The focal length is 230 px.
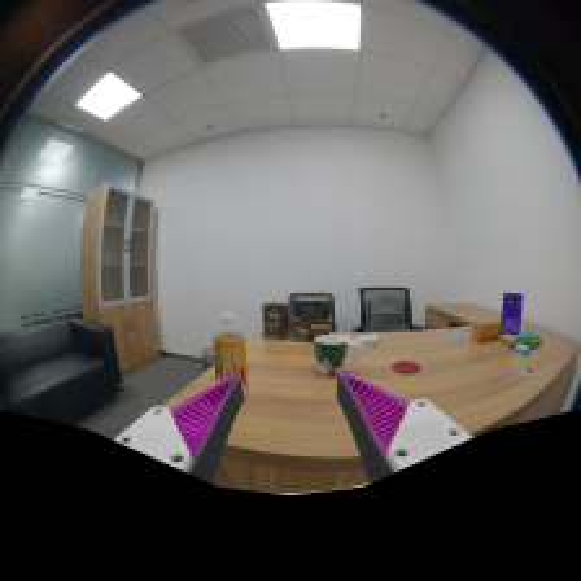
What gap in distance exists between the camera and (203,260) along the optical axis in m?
2.125

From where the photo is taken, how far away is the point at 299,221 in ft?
6.531

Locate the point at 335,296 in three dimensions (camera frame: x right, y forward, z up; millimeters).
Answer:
(395, 2014, -69)

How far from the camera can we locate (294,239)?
79.18 inches

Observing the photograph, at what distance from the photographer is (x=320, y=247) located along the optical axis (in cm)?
199.2

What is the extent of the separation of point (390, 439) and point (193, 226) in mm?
2391

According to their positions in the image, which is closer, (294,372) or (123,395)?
(294,372)

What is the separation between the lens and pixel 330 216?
1.958 m

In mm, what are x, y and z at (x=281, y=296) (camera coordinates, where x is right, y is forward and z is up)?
(-96, 2070, -71)

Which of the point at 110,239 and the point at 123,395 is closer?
the point at 123,395

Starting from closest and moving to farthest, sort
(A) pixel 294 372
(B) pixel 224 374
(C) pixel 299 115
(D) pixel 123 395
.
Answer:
(B) pixel 224 374, (A) pixel 294 372, (D) pixel 123 395, (C) pixel 299 115

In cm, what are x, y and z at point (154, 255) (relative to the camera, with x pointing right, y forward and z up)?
(-151.7, 214.9, 37.2)

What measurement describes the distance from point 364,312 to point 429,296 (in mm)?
839

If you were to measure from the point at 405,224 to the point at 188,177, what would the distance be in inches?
90.12

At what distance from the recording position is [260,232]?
80.22 inches

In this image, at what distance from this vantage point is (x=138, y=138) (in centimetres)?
153.6

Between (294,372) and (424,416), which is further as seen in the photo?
(294,372)

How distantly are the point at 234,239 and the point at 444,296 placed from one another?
2.140 metres

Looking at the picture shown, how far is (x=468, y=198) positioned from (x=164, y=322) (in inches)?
128.99

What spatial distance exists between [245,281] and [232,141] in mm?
1522

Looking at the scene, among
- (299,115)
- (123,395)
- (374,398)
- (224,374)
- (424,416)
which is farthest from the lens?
(299,115)

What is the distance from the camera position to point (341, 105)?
1499mm

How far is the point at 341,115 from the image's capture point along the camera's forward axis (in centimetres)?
166.9
